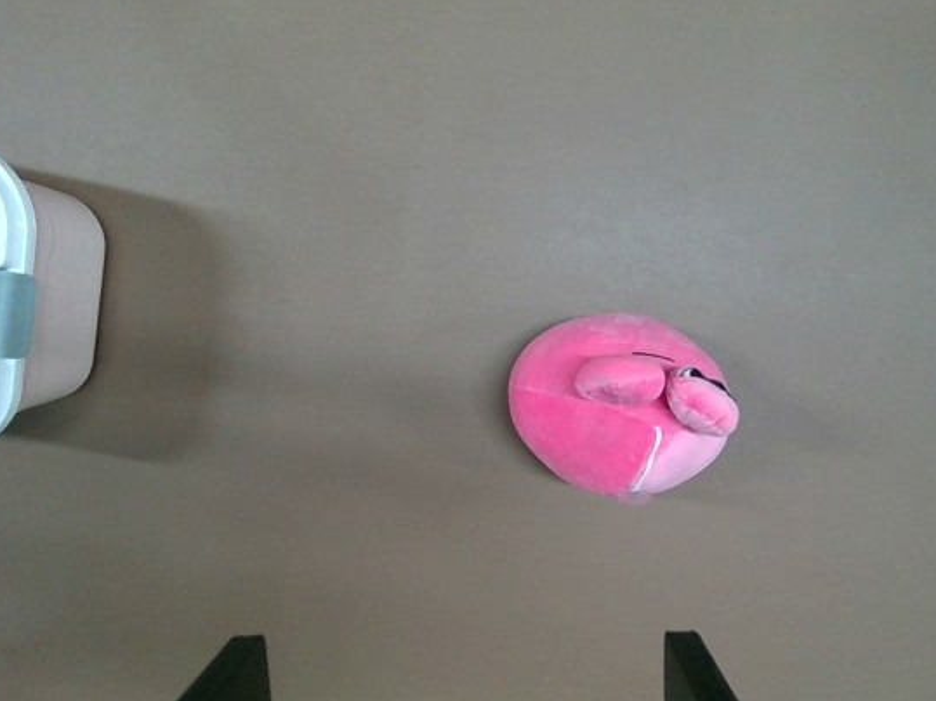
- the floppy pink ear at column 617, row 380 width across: 32 mm
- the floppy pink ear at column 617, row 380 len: 62 mm
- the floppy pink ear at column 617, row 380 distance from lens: 453 mm
